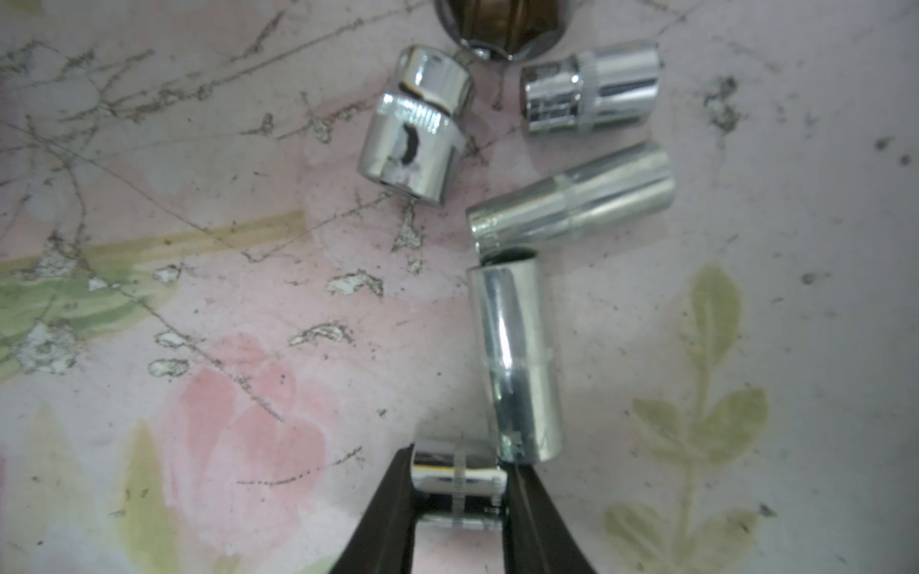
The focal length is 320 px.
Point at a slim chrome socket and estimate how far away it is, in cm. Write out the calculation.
Pixel: (614, 190)
Opposite edges: (473, 237), (671, 170)
Span in the image = √((671 − 473)² + (237 − 170)²) = 209 px
Actual span ≈ 4.7 cm
Depth = focal length × actual span / span in the image = 320 × 4.7 / 209 = 7.2 cm
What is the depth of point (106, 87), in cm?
10.5
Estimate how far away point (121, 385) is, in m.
0.113
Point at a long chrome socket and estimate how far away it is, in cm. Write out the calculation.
Pixel: (505, 283)
Opposite edges: (480, 363), (553, 352)
Span in the image = √((553 − 480)² + (363 − 352)²) = 74 px
Actual span ≈ 1.9 cm
Depth = focal length × actual span / span in the image = 320 × 1.9 / 74 = 8.2 cm
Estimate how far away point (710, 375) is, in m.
0.090
